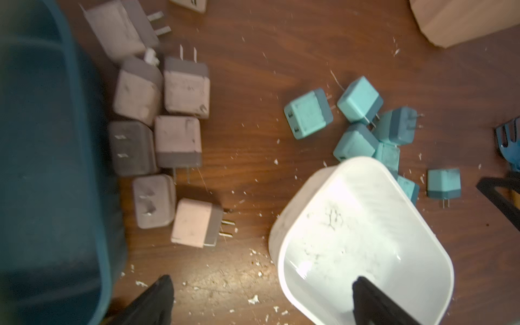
[request] Taking the plug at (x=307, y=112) as zero, is the gripper's sideways error toward the camera's right or left?
[A] right
[B] left
[reply] B
[request] Hit the blue bin at (x=64, y=245) from its left side, as seen in the image: would it move toward the picture's middle?
[A] yes
[B] no
[reply] A
